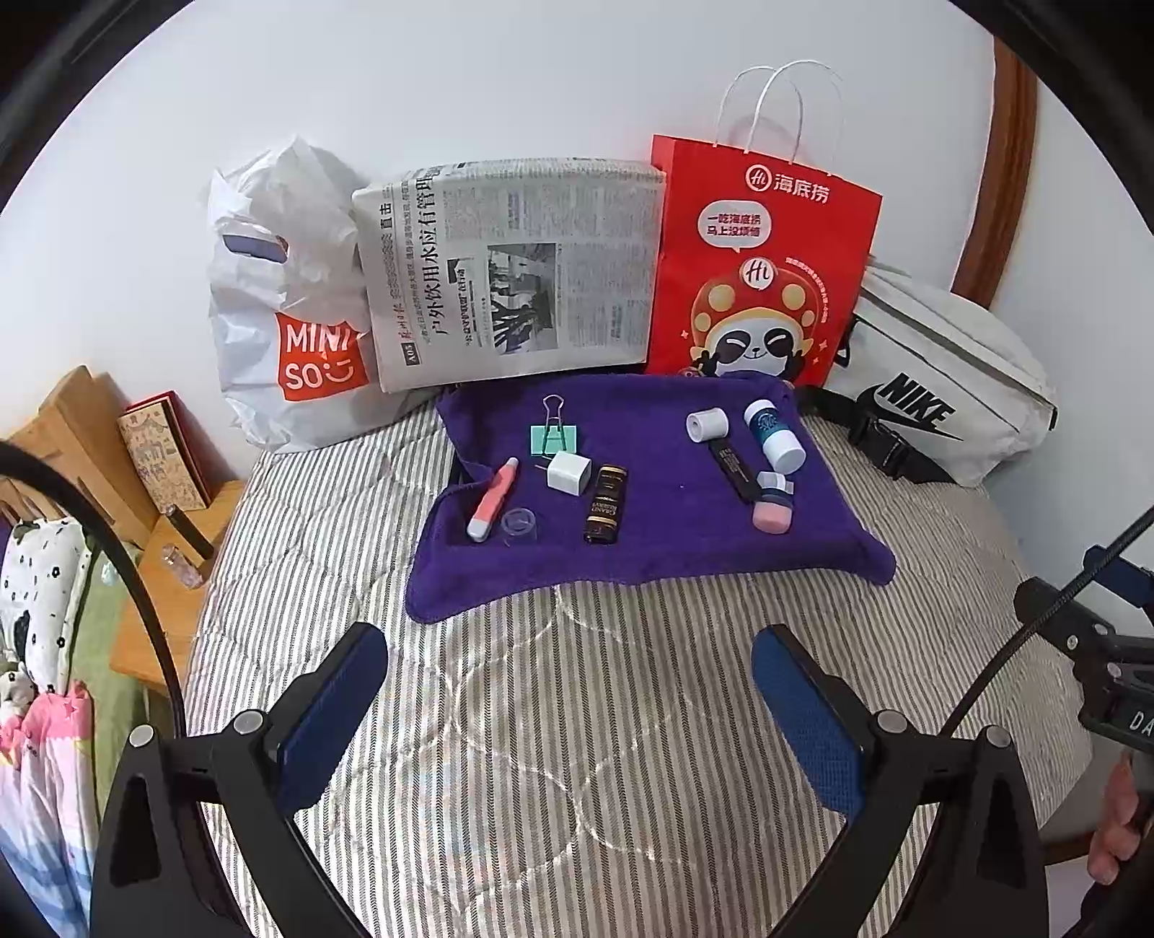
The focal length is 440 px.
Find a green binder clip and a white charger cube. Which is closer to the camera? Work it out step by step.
Green binder clip: at (554, 435), depth ≈ 39.7 cm
White charger cube: at (568, 473), depth ≈ 35.7 cm
Depths: 35.7 < 39.7
Answer: white charger cube
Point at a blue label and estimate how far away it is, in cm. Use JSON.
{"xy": [774, 434], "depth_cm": 38.4}
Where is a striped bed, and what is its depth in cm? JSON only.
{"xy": [578, 758], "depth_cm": 24.0}
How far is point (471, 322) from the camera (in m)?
0.36
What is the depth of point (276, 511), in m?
0.36
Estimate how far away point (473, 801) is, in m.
0.22
